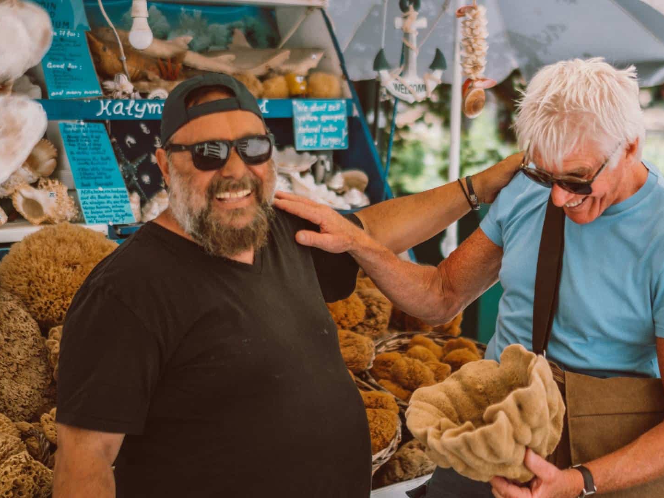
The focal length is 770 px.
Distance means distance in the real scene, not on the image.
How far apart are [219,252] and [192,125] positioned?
30cm

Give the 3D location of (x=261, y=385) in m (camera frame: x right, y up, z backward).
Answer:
(-0.16, -0.31, -1.74)

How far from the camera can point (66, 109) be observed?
3.10 metres

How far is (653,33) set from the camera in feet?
14.4

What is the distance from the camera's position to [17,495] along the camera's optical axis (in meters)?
2.12

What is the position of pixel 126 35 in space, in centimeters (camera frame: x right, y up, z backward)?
(-90, 94, -342)

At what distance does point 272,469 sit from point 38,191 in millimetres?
1802

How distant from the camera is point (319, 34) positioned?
3.81 metres

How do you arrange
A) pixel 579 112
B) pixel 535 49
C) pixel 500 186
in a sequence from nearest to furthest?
1. pixel 579 112
2. pixel 500 186
3. pixel 535 49

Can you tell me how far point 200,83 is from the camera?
180cm

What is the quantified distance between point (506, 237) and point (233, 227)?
75 centimetres

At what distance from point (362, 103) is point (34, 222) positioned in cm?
289

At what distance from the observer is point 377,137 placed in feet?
16.4

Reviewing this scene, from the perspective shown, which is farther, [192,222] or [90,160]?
[90,160]

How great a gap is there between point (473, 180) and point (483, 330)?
2.63m

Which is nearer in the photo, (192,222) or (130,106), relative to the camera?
(192,222)

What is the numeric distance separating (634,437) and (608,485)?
0.43 ft

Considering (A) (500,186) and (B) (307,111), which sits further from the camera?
(B) (307,111)

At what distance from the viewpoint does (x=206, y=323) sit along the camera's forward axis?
1711 millimetres

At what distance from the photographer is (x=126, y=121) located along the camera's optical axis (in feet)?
11.3

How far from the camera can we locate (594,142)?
1651 mm

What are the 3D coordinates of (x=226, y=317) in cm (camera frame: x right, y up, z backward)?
(-24, -15, -173)

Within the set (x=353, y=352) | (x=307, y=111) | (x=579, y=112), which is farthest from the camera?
(x=307, y=111)
